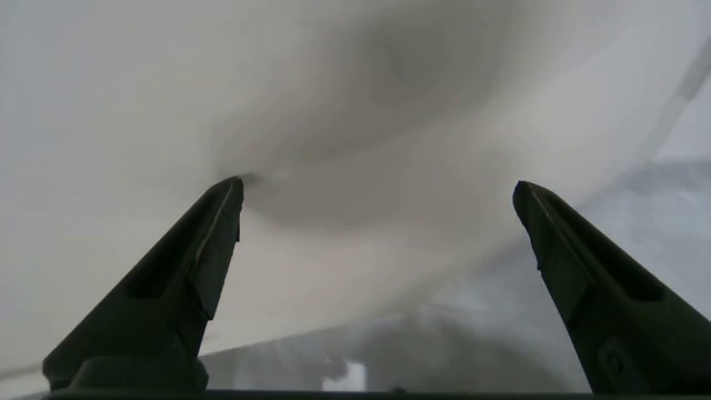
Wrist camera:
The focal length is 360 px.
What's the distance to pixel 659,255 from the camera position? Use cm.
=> 54.0 cm
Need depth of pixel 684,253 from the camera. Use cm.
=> 52.5 cm
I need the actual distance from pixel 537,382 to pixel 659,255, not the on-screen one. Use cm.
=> 27.2 cm
